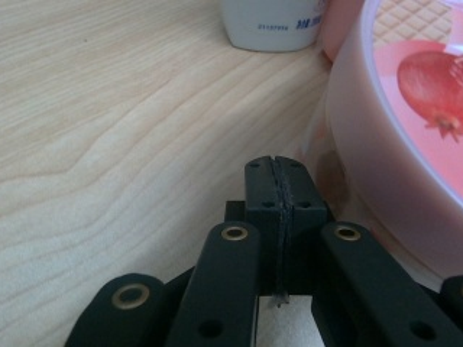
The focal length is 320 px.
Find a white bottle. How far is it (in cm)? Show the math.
Position in the image: (271, 25)
Edges: (226, 26), (319, 26)
Apparent span = 319 - 226 = 93 px
True span ≈ 4.4 cm
Depth = focal length · true span / apparent span = 320 · 4.4 / 93 = 15.1 cm
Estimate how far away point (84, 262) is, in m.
0.108
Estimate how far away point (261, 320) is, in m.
0.105
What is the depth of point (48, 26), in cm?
15.2
